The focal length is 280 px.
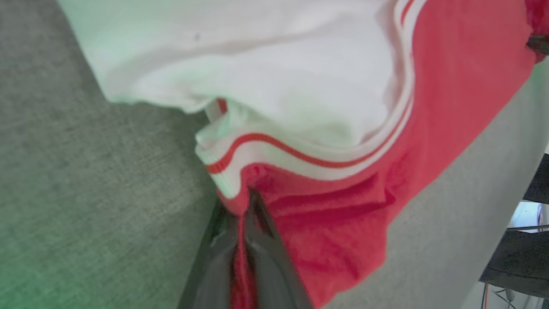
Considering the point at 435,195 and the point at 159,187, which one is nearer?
the point at 159,187

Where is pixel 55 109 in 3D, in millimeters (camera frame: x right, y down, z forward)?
(-66, -14, 75)

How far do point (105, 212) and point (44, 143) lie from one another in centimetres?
2.7

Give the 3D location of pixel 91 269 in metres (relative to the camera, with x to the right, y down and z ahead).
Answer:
(-0.057, 0.036, 0.080)

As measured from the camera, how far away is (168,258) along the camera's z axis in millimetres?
93

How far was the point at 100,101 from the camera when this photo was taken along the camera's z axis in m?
0.082

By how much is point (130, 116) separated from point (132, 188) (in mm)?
24

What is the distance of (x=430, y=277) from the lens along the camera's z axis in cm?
21.8

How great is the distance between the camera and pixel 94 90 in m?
0.081

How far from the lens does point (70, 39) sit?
7.8 centimetres

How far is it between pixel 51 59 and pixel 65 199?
4.3 cm

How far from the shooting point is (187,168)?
9.7 centimetres

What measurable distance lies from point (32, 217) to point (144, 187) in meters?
0.032

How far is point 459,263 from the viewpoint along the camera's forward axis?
24.8 cm

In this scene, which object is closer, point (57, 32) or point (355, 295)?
point (57, 32)

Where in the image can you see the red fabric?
(239,210)

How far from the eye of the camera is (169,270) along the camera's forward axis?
9.3 centimetres
